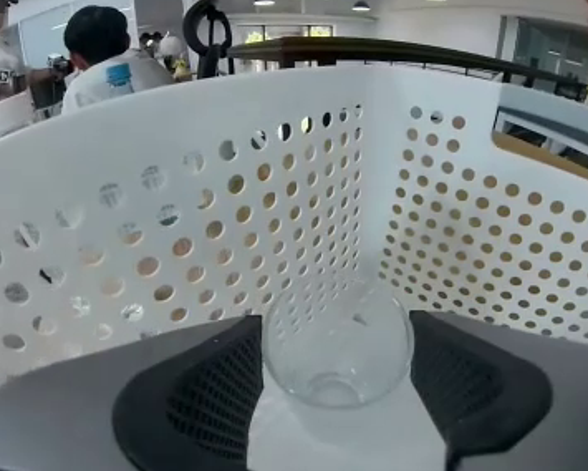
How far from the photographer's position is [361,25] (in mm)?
5598

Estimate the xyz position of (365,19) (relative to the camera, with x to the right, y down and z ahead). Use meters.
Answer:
(1.882, -6.215, 5.338)

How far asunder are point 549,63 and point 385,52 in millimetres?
6584

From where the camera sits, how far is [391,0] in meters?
4.517

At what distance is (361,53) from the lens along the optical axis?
28.61 inches

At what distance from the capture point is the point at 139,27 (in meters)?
3.243

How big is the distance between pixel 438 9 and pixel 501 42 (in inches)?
69.46

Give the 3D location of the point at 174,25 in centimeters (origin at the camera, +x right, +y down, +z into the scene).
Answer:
(-234.5, -365.0, 343.3)

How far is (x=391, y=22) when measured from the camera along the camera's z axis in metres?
4.869

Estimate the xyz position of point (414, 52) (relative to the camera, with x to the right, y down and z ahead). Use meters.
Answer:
(0.478, -0.741, 0.764)

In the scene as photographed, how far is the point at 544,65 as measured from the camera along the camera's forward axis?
3.096 meters

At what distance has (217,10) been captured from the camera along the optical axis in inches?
22.42

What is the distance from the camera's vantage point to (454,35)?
12.444 ft

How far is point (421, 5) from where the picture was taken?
157.17 inches
